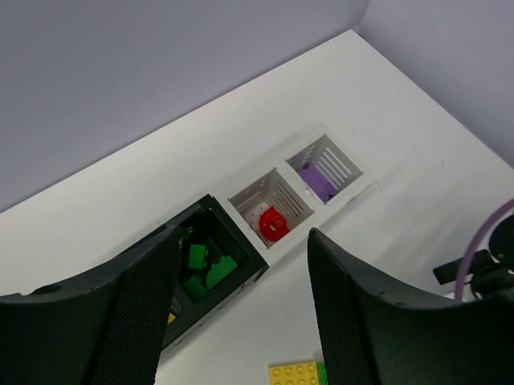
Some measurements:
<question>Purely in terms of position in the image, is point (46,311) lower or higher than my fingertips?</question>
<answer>lower</answer>
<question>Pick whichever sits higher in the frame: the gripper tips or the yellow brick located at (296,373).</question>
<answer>the gripper tips</answer>
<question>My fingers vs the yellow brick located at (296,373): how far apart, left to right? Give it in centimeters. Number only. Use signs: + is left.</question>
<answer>-6.0</answer>
